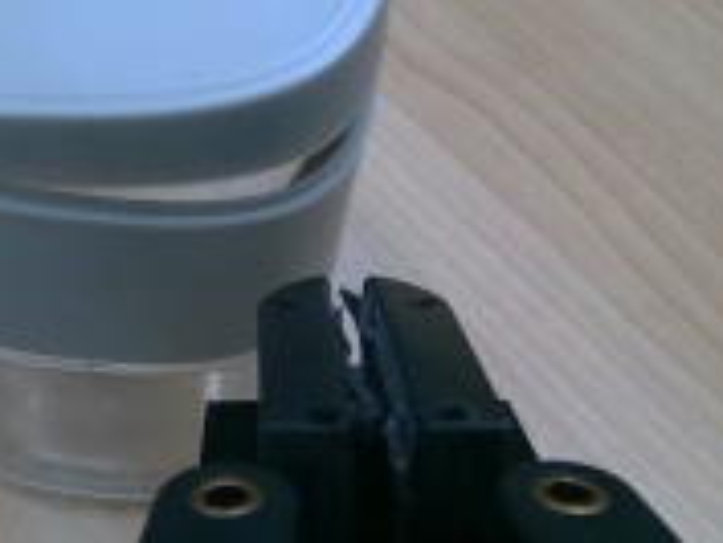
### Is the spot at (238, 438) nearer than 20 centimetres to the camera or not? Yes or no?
Yes

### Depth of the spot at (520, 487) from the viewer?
7.4 centimetres

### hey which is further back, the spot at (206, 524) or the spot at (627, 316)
The spot at (627, 316)

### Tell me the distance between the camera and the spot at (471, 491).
8.0 centimetres

